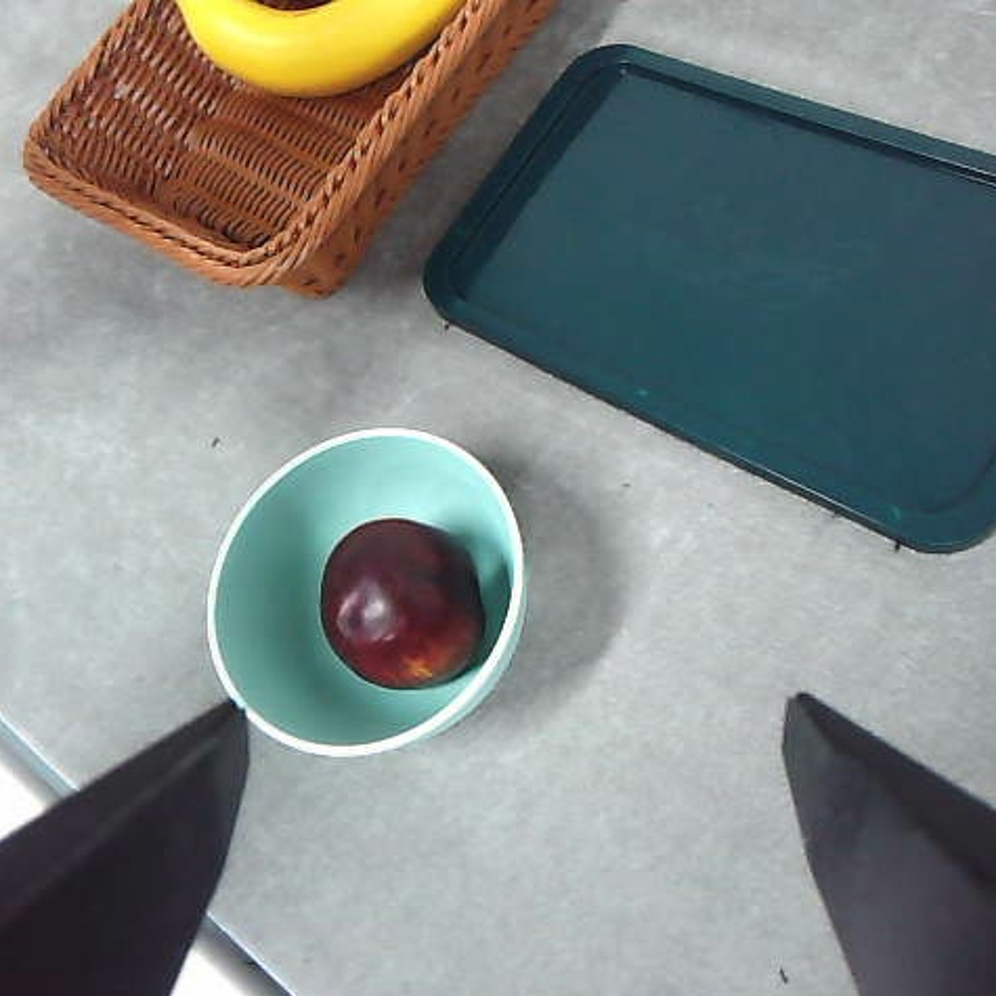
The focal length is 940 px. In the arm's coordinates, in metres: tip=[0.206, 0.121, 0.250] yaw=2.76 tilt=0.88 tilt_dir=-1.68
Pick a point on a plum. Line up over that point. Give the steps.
Plum: pixel (403, 617)
Going straight down, the gripper lands at: (719, 881)
Offset right in the picture ≈ -0.093 m
Offset up in the picture ≈ 0.080 m
Picture right, in the arm's axes = (cos(yaw), sin(yaw)) = (cos(2.76), sin(2.76)) = (-0.928, 0.372)
Picture up, in the arm's axes = (-sin(yaw), cos(yaw)) = (-0.372, -0.928)
Move = offset right · picture right + offset up · picture up = -0.093 · (-0.928, 0.372) + 0.080 · (-0.372, -0.928) = (0.057, -0.109) m
Goal = tip + move = (0.206, 0.121) + (0.057, -0.109) = (0.263, 0.012) m
Length of the move = √(0.057² + (-0.109)²) = 0.123 m
Already lined up (within 0.02 m)? 0.123 ≥ 0.02, so no
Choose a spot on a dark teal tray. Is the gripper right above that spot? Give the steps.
Dark teal tray: pixel (869, 309)
Going straight down, the gripper lands at: (719, 881)
Offset right in the picture ≈ 0.079 m
Offset up in the picture ≈ 0.209 m
Picture right, in the arm's axes = (cos(yaw), sin(yaw)) = (cos(2.76), sin(2.76)) = (-0.928, 0.372)
Picture up, in the arm's axes = (-sin(yaw), cos(yaw)) = (-0.372, -0.928)
Move = offset right · picture right + offset up · picture up = 0.079 · (-0.928, 0.372) + 0.209 · (-0.372, -0.928) = (-0.151, -0.165) m
Goal = tip + move = (0.206, 0.121) + (-0.151, -0.165) = (0.055, -0.044) m
Length of the move = √((-0.151)² + (-0.165)²) = 0.224 m
Lined up (within 0.02 m)? 0.224 ≥ 0.02, so no
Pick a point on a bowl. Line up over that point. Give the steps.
Bowl: pixel (277, 665)
Going straight down, the gripper lands at: (719, 881)
Offset right in the picture ≈ -0.152 m
Offset up in the picture ≈ 0.074 m
Picture right, in the arm's axes = (cos(yaw), sin(yaw)) = (cos(2.76), sin(2.76)) = (-0.928, 0.372)
Picture up, in the arm's axes = (-sin(yaw), cos(yaw)) = (-0.372, -0.928)
Move = offset right · picture right + offset up · picture up = -0.152 · (-0.928, 0.372) + 0.074 · (-0.372, -0.928) = (0.114, -0.125) m
Goal = tip + move = (0.206, 0.121) + (0.114, -0.125) = (0.320, -0.004) m
Length of the move = √(0.114² + (-0.125)²) = 0.169 m
Already lined up (within 0.02 m)? 0.169 ≥ 0.02, so no
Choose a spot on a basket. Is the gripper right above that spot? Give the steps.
Basket: pixel (254, 187)
Going straight down, the gripper lands at: (719, 881)
Offset right in the picture ≈ -0.204 m
Offset up in the picture ≈ 0.334 m
Picture right, in the arm's axes = (cos(yaw), sin(yaw)) = (cos(2.76), sin(2.76)) = (-0.928, 0.372)
Picture up, in the arm's axes = (-sin(yaw), cos(yaw)) = (-0.372, -0.928)
Move = offset right · picture right + offset up · picture up = -0.204 · (-0.928, 0.372) + 0.334 · (-0.372, -0.928) = (0.065, -0.386) m
Goal = tip + move = (0.206, 0.121) + (0.065, -0.386) = (0.271, -0.265) m
Length of the move = √(0.065² + (-0.386)²) = 0.391 m
Lined up (within 0.02 m)? 0.391 ≥ 0.02, so no
